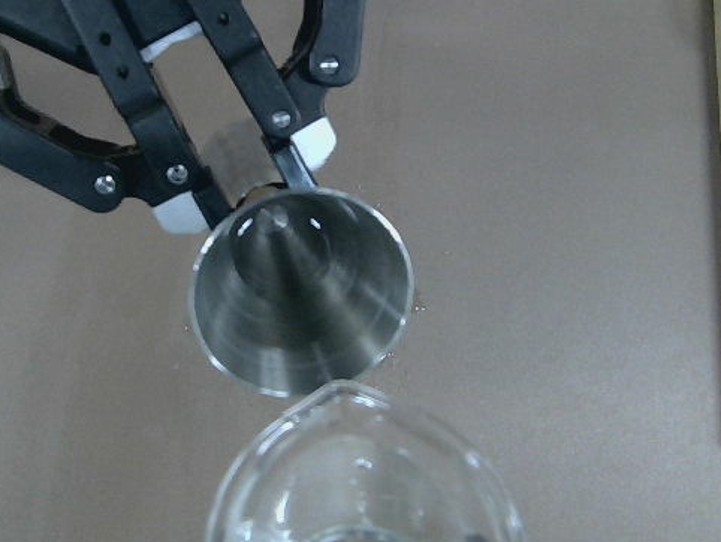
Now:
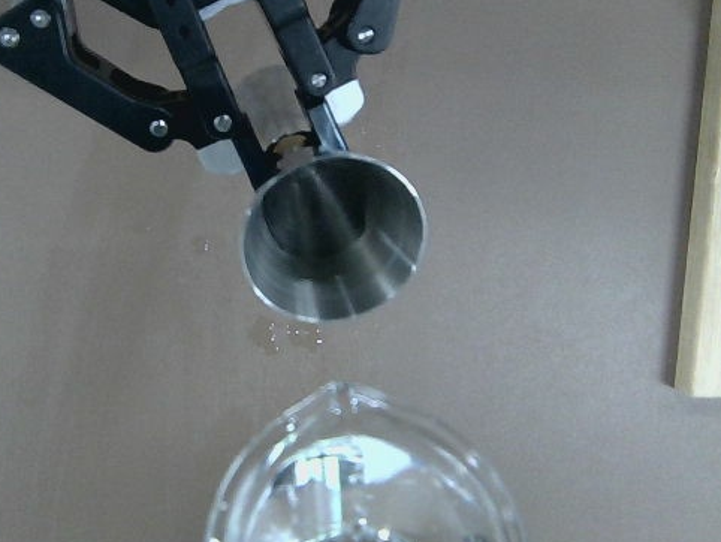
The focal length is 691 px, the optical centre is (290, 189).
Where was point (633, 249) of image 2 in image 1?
[669, 298]
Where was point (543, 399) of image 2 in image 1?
[592, 475]
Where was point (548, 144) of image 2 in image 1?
[560, 191]
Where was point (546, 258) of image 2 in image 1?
[575, 314]
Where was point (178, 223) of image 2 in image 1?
[169, 304]
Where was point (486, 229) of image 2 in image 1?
[505, 287]
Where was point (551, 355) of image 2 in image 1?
[594, 424]
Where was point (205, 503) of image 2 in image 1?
out of view
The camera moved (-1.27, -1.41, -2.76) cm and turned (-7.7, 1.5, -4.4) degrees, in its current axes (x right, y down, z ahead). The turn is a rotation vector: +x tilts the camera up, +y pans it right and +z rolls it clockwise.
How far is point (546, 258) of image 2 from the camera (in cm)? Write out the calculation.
In image 1: (575, 314)
Lens distortion: small
With the camera's turn undone = (575, 314) rotated by (7.7, -1.5, 4.4) degrees = (543, 239)
Parallax in y = 239 - 258 = -19 px
Pixels from centre = 239 - 189 = 50 px
Depth = (focal length * move down - pixels from centre * move ahead) / parallax = (691 * (-1.41) - 50 * (-2.76)) / (-19) = (-974.31 - (-138)) / (-19) = -836.31 / (-19) = 44.0 cm
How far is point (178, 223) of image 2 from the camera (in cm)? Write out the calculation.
In image 1: (169, 304)
Lens distortion: small
With the camera's turn undone = (169, 304) rotated by (7.7, -1.5, 4.4) degrees = (147, 200)
Parallax in x = 147 - 178 = -31 px
Pixels from centre = 147 - 290 = -143 px
Depth = (focal length * move right - pixels from centre * move ahead) / parallax = (691 * (-1.27) - (-143) * (-2.76)) / (-31) = (-877.57 - 394.68) / (-31) = -1272.25 / (-31) = 41.0 cm
